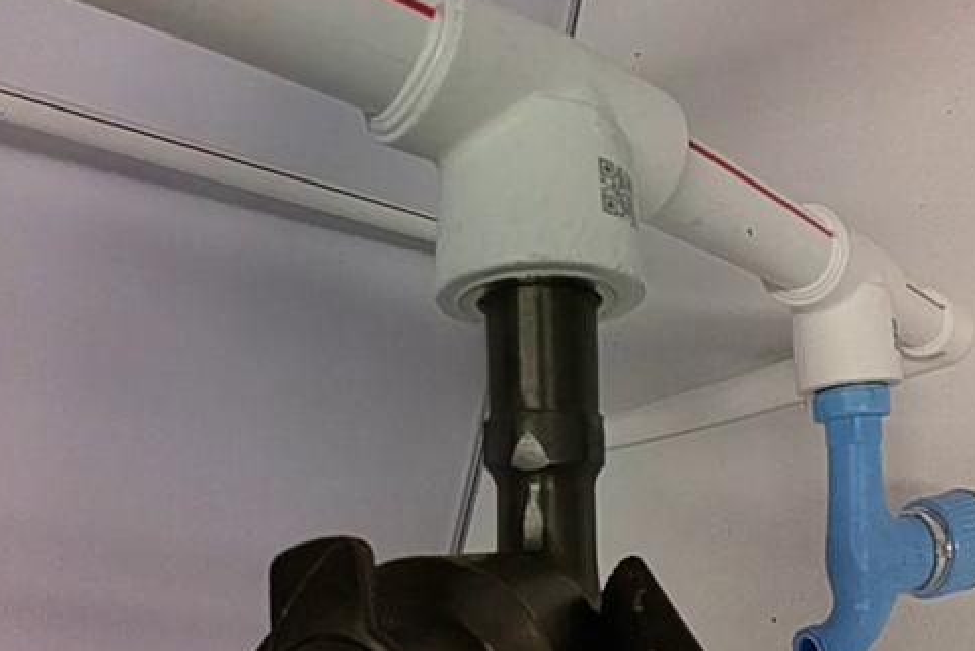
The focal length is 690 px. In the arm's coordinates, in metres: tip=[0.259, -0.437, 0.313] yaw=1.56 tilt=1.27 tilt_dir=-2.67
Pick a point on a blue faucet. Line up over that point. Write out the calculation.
Blue faucet: pixel (931, 552)
Where the gripper would land: (921, 559)
Gap right in the image ≈ 0.002 m
Gap up in the image ≈ 0.001 m
Image right, in the arm's axes = (cos(yaw), sin(yaw)) = (cos(1.56), sin(1.56)) = (0.011, 1.000)
Image up, in the arm's axes = (-sin(yaw), cos(yaw)) = (-1.000, 0.011)
Move = gap right * image right + gap up * image up = 0.002 * (0.011, 1.000) + 0.001 * (-1.000, 0.011) = (-0.001, 0.002) m
New position = tip + move = (0.259, -0.437) + (-0.001, 0.002) = (0.258, -0.435) m
Length of the move = sqrt((-0.001)^2 + 0.002^2) = 0.002 m
Lined up before the move (within 0.02 m)? 0.002 < 0.02, so yes
